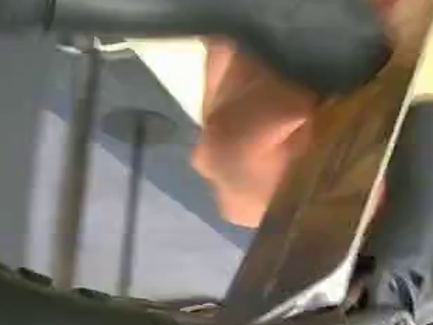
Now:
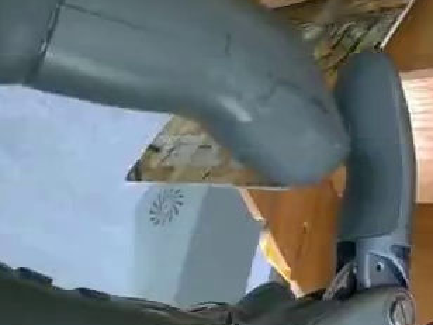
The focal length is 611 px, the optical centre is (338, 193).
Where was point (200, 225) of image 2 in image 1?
out of view
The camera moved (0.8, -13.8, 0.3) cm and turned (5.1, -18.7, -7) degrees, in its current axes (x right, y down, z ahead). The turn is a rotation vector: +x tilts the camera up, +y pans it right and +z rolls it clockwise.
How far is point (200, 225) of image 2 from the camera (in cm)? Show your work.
Same point in image 1: out of view, so can't triangulate
Estimated depth ≈ 121.8 cm
